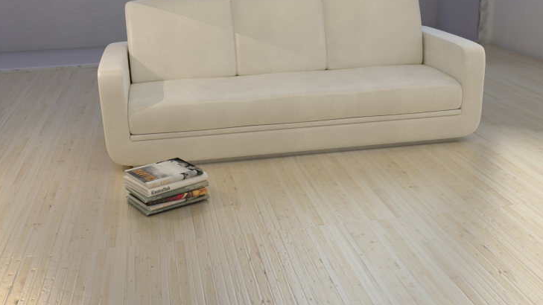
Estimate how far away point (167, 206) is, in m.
3.186
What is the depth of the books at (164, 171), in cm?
315.5
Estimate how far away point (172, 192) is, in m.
3.167
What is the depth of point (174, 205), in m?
3.196
